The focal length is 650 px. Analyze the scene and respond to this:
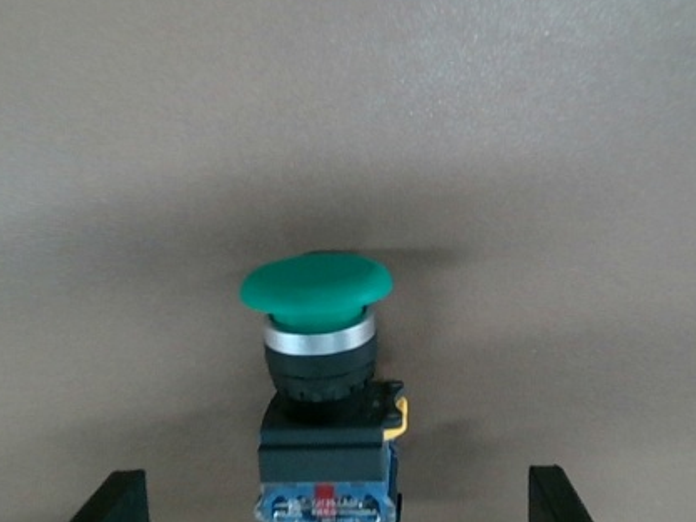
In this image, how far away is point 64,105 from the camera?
0.579ft

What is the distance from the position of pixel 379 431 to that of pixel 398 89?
8.7 cm

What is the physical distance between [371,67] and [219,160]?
0.05m

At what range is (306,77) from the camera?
0.17 meters

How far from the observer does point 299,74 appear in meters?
0.17

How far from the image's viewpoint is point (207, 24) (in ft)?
0.55

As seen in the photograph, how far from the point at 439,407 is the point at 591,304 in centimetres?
5.1

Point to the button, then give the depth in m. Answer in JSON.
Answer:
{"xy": [319, 391], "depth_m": 0.161}

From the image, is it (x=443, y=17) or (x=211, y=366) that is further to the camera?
(x=211, y=366)

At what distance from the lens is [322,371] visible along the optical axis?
0.16 metres

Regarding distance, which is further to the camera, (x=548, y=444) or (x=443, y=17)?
(x=548, y=444)

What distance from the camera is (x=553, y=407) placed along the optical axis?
0.18 metres

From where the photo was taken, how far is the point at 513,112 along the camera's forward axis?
165 millimetres

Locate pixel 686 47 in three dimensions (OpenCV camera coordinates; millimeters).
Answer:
(86, -54, 157)

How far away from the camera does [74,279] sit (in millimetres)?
186

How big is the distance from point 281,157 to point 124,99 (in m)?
0.04

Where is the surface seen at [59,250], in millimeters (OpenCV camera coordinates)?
(-81, -3, 185)
